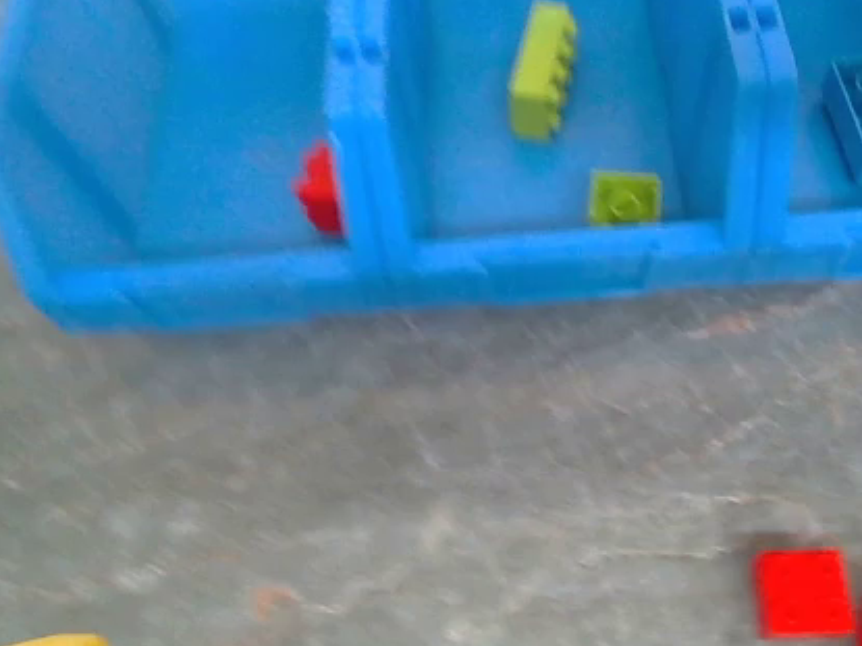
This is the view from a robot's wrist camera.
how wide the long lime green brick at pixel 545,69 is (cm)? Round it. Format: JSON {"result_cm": 3}
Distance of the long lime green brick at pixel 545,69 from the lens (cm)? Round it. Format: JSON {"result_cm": 41}
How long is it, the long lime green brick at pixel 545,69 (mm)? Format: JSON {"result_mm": 73}
